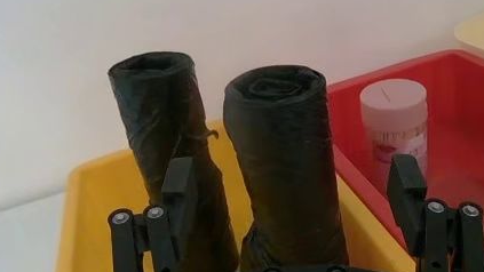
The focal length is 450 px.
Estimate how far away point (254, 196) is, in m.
0.219
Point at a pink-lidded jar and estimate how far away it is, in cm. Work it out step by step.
Location: (393, 103)
Edges: (367, 135), (427, 131)
Size in pixels = √((427 − 367)² + (135 − 131)²) = 60 px
Actual size ≈ 4.7 cm
Distance = focal length × actual size ÷ size in pixels = 450 × 4.7 ÷ 60 = 35.2 cm
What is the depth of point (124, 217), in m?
0.152
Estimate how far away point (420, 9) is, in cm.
52.9
